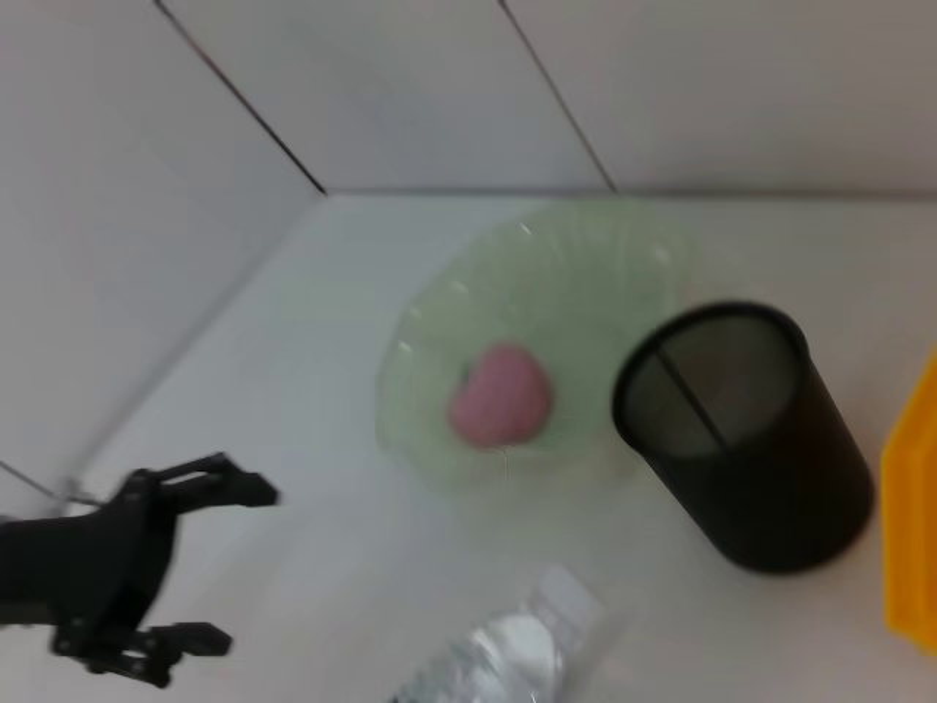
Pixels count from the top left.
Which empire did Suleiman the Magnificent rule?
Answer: The Ottoman Empire
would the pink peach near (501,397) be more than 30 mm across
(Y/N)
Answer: Y
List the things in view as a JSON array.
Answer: ["pale green plate", "pink rounded object", "black cylindrical container", "clear plastic bottle", "orange-yellow object", "black gripper", "white surface", "white panels"]
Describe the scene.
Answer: A pale green plate holding a pink, rounded object sits on a white surface, with a black cylindrical container tilted in view beside it. A clear bottle with a white cap is partly visible at the bottom, and part of an orange-yellow object shows at the right edge. A black gripper reaches in from the left, and white panels stand behind.
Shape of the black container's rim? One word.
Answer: Round
